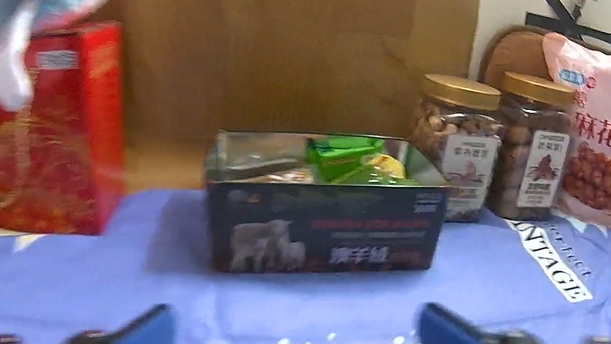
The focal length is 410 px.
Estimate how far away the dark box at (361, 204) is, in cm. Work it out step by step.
Real size ≈ 19.2 cm
Edge pixels: (207, 204), (446, 204)
Size in pixels = 446 - 207 = 239 px
Distance = focal length · real size / size in pixels = 410 · 19.2 / 239 = 32.9 cm
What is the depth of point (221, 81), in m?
0.426
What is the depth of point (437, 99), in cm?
39.4
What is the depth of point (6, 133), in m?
0.290
